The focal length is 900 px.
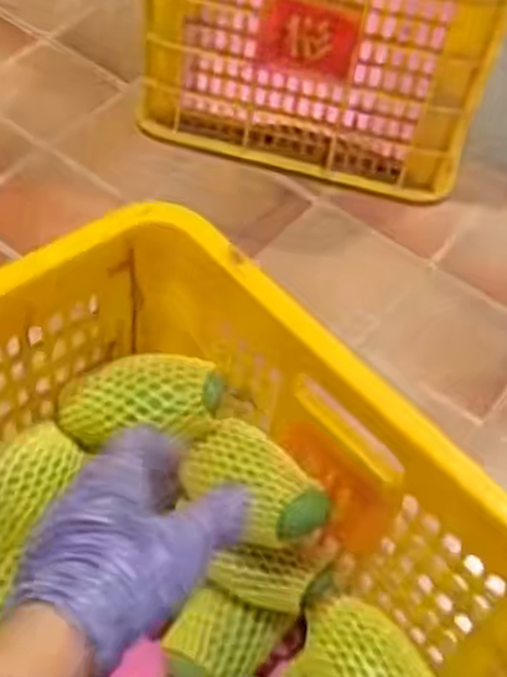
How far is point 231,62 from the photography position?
1.032 metres

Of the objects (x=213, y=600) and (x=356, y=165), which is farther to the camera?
(x=356, y=165)

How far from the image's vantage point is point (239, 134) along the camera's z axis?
3.671 ft

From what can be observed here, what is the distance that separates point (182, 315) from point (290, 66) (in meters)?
0.462

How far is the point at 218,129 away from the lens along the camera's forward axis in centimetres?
112.0

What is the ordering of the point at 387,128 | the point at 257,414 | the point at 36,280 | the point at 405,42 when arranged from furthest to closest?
the point at 387,128 → the point at 405,42 → the point at 257,414 → the point at 36,280

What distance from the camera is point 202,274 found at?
0.619 m

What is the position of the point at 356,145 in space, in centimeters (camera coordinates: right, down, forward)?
(12.2, -22.9, 108.6)

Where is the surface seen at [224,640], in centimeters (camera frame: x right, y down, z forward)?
(-2.2, 23.1, 68.6)

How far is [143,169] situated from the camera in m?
1.123

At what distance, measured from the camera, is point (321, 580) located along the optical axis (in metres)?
0.696

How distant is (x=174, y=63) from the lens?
41.23 inches

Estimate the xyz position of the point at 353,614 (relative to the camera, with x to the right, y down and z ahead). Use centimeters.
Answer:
(7.3, 20.1, 65.7)

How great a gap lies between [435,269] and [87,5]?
25.51 inches

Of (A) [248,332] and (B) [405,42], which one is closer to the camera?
(A) [248,332]

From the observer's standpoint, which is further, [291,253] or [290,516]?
[291,253]

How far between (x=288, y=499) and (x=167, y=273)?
180 millimetres

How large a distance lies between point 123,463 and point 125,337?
33.7 centimetres

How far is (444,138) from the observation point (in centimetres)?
105.7

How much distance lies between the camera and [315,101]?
1048 mm

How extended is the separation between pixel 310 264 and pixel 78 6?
0.562 metres

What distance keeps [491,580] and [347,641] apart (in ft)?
0.468

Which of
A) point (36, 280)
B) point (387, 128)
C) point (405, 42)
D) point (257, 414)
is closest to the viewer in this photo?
point (36, 280)
